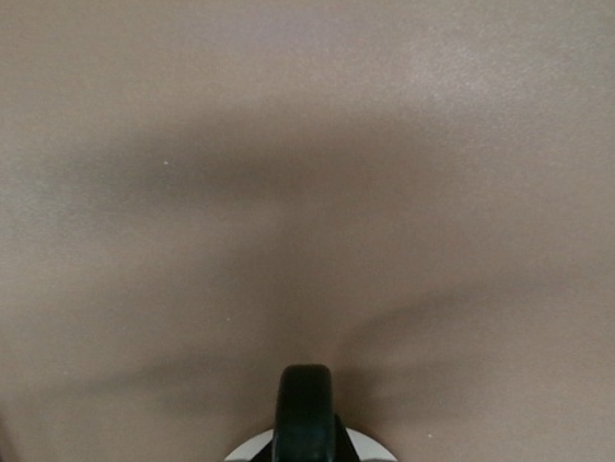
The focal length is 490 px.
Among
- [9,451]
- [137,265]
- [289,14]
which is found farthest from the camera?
[9,451]

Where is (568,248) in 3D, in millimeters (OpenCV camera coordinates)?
(96, 6, 172)

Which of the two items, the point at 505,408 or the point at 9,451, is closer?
the point at 505,408

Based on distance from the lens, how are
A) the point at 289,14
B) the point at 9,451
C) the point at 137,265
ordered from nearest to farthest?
the point at 289,14
the point at 137,265
the point at 9,451

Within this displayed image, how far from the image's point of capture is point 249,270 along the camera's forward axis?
0.188 metres

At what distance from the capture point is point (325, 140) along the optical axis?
0.175 metres

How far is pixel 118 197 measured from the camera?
189 mm

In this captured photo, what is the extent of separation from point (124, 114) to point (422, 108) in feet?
0.345

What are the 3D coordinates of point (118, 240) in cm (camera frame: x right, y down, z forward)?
(-7.1, 0.4, 19.2)

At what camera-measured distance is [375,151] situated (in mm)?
174

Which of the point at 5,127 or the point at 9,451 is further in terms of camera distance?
the point at 9,451

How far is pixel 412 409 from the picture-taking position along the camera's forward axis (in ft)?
0.628

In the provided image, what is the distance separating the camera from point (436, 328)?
0.184m

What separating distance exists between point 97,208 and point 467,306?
14.4cm

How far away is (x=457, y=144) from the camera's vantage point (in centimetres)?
17.0

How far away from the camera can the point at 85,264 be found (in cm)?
19.6

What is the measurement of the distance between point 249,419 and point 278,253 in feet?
0.237

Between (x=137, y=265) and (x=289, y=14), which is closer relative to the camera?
(x=289, y=14)

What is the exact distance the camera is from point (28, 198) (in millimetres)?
193

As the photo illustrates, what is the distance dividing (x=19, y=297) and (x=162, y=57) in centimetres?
11.0

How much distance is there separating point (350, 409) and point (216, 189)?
0.101 metres

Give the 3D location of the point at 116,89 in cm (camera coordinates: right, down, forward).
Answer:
(-6.7, -4.9, 18.1)
